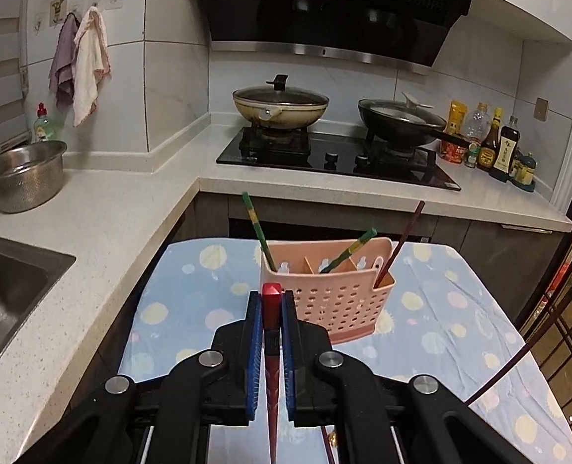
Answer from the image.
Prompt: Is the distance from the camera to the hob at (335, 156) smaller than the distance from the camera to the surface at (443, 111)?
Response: yep

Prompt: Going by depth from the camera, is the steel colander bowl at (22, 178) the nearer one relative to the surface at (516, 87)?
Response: yep

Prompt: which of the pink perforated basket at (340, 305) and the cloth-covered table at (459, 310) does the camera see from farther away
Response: the cloth-covered table

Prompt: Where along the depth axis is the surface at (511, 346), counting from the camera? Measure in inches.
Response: 17 inches

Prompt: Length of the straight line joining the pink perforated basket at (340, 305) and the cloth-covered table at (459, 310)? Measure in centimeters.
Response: 29 centimeters

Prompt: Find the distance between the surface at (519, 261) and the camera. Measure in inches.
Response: 34 inches

